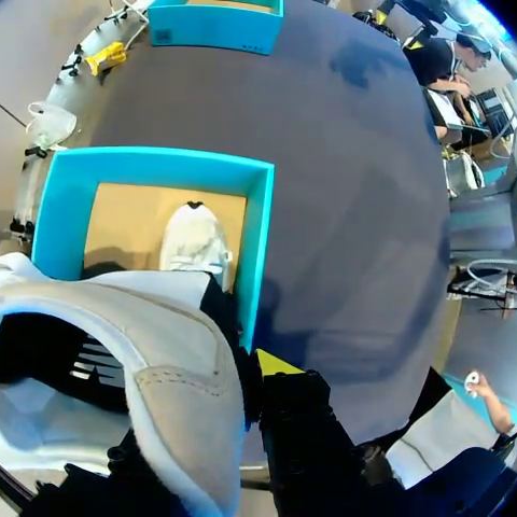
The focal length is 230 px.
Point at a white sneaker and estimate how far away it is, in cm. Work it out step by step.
Location: (194, 245)
Opposite edges: (165, 230), (230, 252)
Span in the image = sqrt((230 - 165)^2 + (252 - 230)^2) = 69 px
Actual span ≈ 9.8 cm
Distance from the camera = focal length * actual span / span in the image = 230 * 9.8 / 69 = 32.7 cm
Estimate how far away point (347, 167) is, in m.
0.415
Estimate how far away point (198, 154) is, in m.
0.238
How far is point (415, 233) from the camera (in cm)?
44.5
